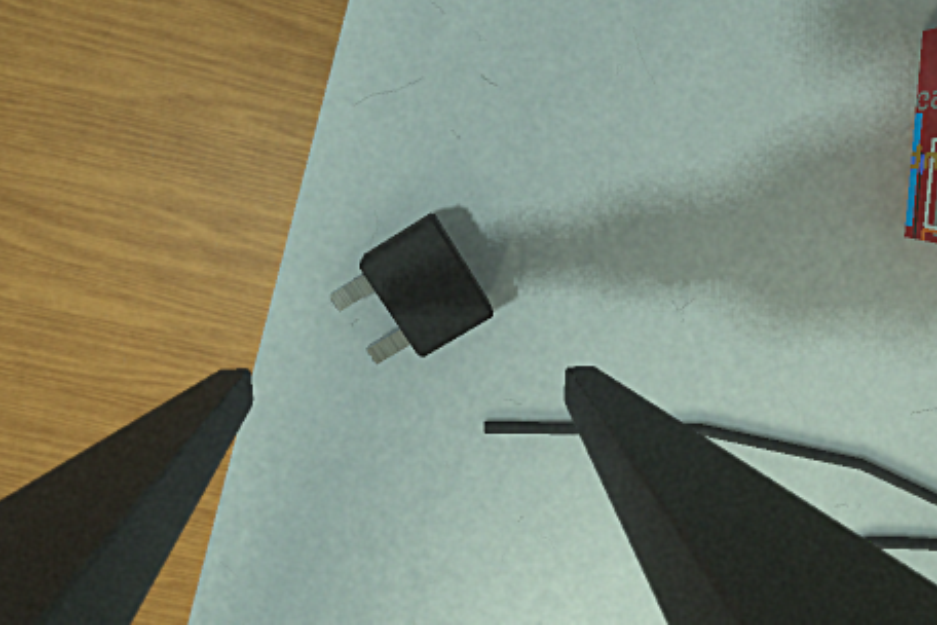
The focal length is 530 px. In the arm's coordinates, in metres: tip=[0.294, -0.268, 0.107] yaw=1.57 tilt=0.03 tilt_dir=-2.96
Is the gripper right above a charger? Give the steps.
Charger: pixel (418, 290)
Where the gripper would land: (413, 316)
Error right in the picture ≈ 0.001 m
Error up in the picture ≈ 0.008 m
Picture right, in the arm's axes = (cos(yaw), sin(yaw)) = (cos(1.57), sin(1.57)) = (0.001, 1.000)
Picture up, in the arm's axes = (-sin(yaw), cos(yaw)) = (-1.000, 0.001)
Move = error right · picture right + error up · picture up = 0.001 · (0.001, 1.000) + 0.008 · (-1.000, 0.001) = (-0.008, 0.001) m
Target = tip + move = (0.294, -0.268) + (-0.008, 0.001) = (0.286, -0.267) m
Length of the move = √((-0.008)² + 0.001²) = 0.008 m
Lined up (within 0.02 m)? 0.008 < 0.02, so yes
